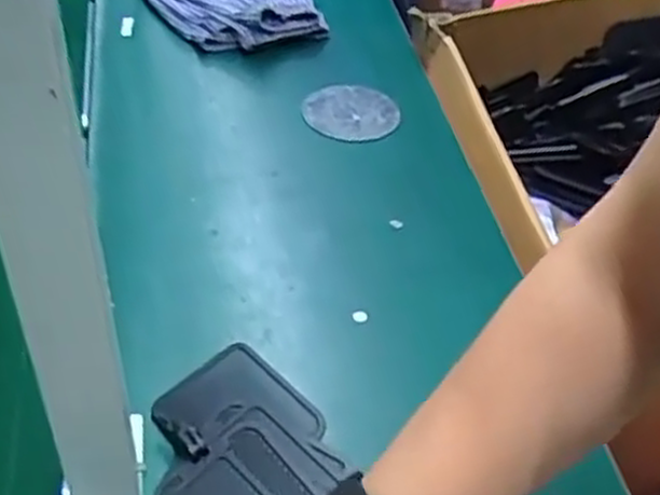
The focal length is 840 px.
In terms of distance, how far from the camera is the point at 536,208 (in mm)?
875

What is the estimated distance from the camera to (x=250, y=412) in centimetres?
54.7

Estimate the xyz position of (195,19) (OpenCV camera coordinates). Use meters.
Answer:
(-0.145, -0.247, 0.927)

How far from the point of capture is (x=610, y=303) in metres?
0.337

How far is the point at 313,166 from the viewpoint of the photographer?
30.35 inches

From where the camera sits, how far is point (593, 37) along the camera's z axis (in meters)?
1.001

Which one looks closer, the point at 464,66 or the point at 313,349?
the point at 313,349

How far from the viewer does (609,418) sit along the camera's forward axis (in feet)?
1.173

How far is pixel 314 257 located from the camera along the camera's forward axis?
0.682 metres

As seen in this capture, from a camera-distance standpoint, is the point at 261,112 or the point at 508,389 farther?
the point at 261,112

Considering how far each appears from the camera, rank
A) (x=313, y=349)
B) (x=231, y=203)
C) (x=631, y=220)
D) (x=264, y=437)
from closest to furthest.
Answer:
(x=631, y=220)
(x=264, y=437)
(x=313, y=349)
(x=231, y=203)

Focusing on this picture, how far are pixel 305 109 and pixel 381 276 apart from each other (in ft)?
0.752

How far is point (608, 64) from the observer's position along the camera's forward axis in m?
0.954

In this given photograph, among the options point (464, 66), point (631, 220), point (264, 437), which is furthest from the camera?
point (464, 66)

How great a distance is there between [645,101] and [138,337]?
654mm

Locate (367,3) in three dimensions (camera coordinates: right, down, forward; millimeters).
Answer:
(47, -301, 1044)

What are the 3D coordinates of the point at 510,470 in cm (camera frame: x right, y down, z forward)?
(7.8, 9.7, 36.0)

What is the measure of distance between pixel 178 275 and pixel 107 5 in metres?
0.448

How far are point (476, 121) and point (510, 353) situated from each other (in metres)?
0.631

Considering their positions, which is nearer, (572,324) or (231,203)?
(572,324)

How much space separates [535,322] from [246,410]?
0.813 feet

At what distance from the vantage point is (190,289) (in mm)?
649

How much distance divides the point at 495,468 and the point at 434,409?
0.038 metres
